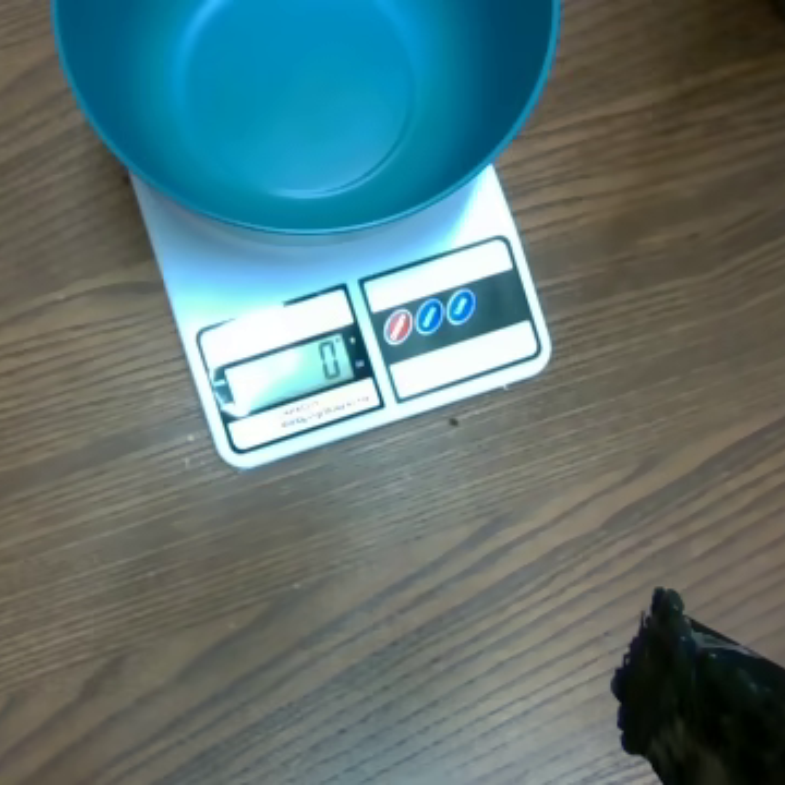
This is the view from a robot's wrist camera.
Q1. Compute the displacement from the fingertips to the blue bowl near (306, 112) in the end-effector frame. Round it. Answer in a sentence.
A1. Using the gripper's own axes, the move from the fingertips to the blue bowl near (306, 112) is 0 cm right, 5 cm up and 25 cm forward.

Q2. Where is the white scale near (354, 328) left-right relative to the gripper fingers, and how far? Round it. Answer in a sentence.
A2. Lining my fingers up with the white scale near (354, 328) takes a sideways move of 2 cm right.

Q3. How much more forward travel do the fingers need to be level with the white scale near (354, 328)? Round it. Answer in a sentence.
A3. Moving straight along its axis, the tool tip reaches the level of the white scale near (354, 328) after 21 cm.

